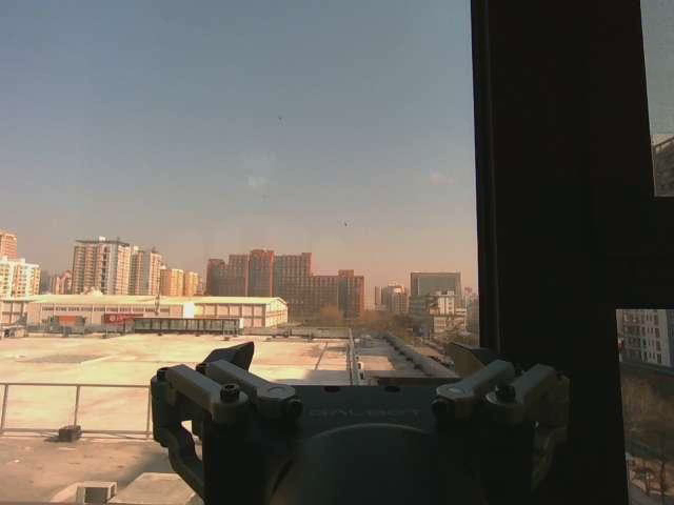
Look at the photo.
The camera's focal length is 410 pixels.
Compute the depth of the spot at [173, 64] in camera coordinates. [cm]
The camera is 49.7 centimeters from the spot at [173, 64].
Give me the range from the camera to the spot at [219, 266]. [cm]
The depth is 51.3 centimeters.
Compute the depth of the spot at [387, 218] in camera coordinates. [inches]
About 20.0 inches from the camera.
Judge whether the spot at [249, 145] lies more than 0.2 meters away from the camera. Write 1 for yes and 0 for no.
1
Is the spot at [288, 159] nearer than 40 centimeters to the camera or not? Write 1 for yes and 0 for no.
0
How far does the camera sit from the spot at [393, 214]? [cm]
50.6 centimeters, roughly.
